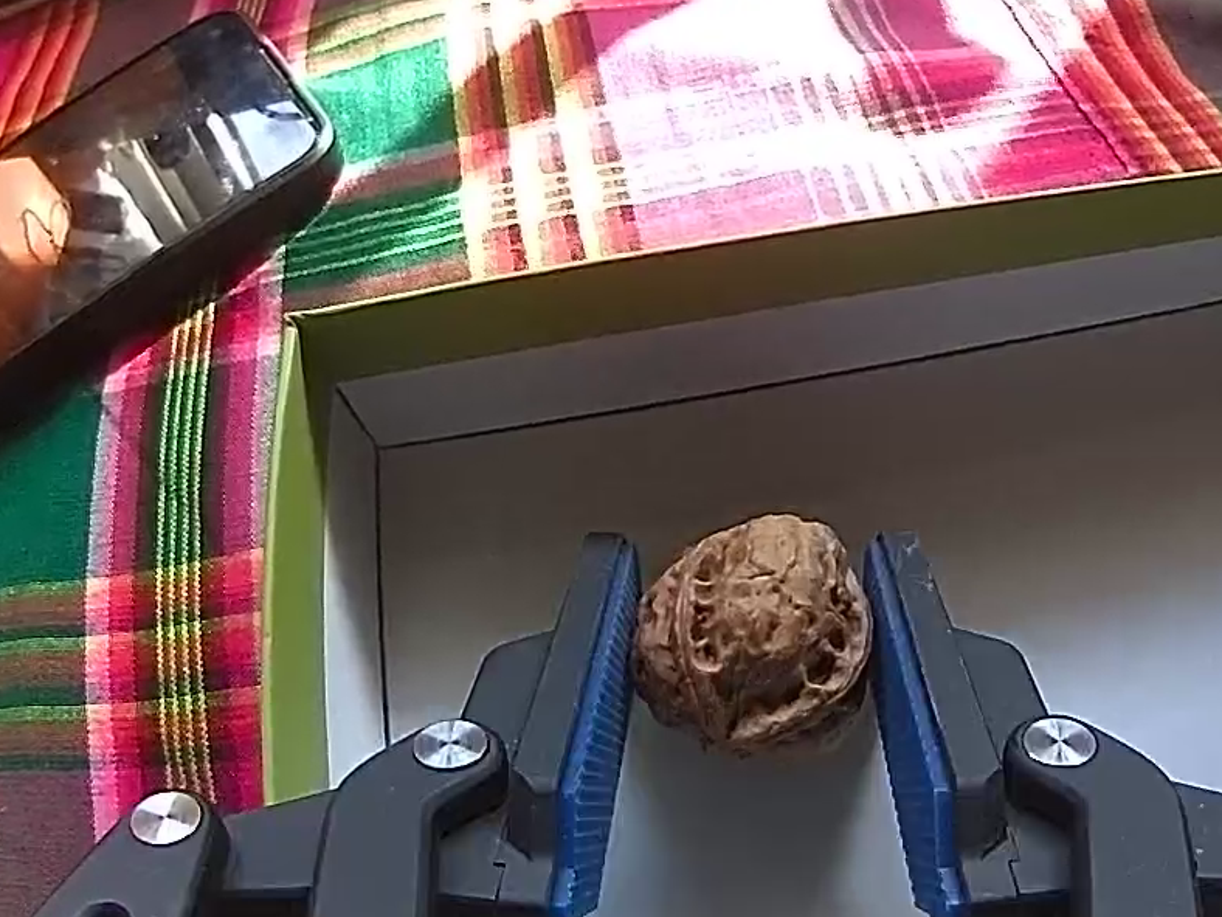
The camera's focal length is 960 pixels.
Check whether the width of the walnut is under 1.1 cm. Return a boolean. false
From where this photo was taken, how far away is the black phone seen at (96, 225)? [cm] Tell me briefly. Depth: 15.7 cm.
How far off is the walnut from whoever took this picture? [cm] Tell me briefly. That's 9.6 cm.
